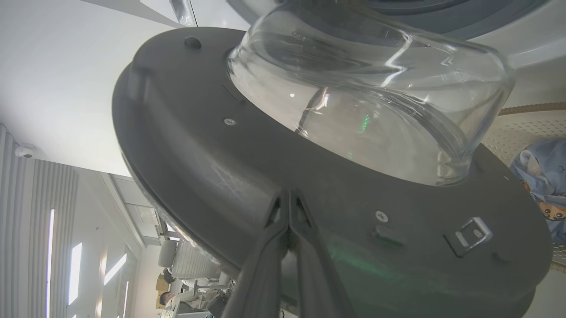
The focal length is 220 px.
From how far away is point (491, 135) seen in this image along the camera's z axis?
0.417 m

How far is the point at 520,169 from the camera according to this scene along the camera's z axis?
1.301ft

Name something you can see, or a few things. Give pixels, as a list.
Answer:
- glass bowl [363,111]

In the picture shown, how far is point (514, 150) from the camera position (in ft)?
1.352
